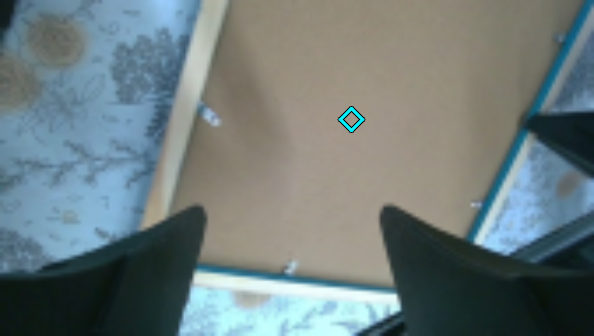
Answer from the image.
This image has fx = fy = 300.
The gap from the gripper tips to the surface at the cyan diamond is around 0.131 m.
